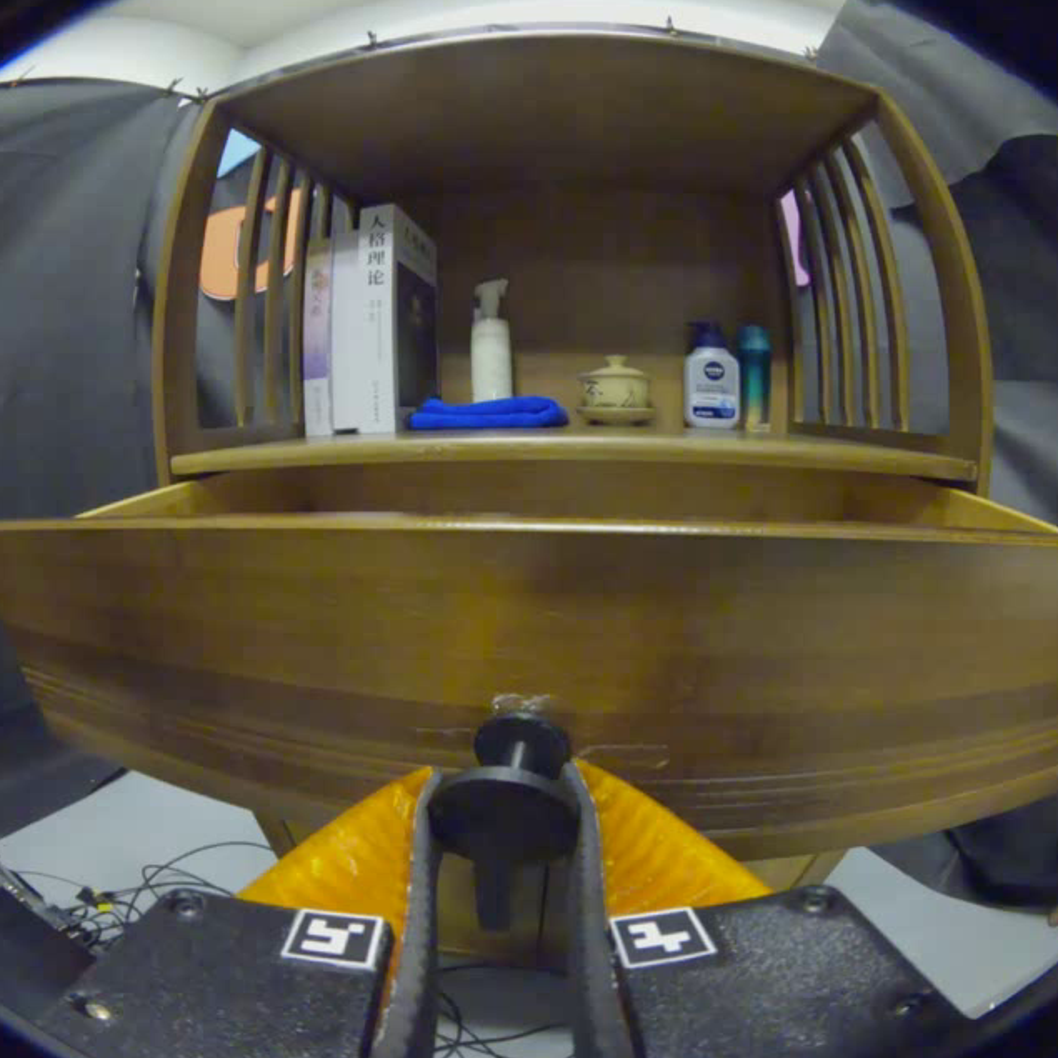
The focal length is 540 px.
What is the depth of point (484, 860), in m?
0.100
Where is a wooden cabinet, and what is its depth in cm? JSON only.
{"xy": [580, 254], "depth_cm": 54.5}
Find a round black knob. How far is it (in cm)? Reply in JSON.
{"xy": [505, 807], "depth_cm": 10.2}
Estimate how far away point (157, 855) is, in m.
0.741
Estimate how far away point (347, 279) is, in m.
0.435
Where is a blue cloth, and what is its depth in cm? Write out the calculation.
Location: (487, 412)
Edge pixels: (408, 416), (565, 411)
Size in pixels = sqrt((565 - 408)^2 + (416 - 411)^2) = 157 px
Physical size ≈ 14.7 cm
Depth = focal length * physical size / size in pixels = 540 * 14.7 / 157 = 50.6 cm
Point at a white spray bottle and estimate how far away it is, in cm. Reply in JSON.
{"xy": [492, 340], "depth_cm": 54.9}
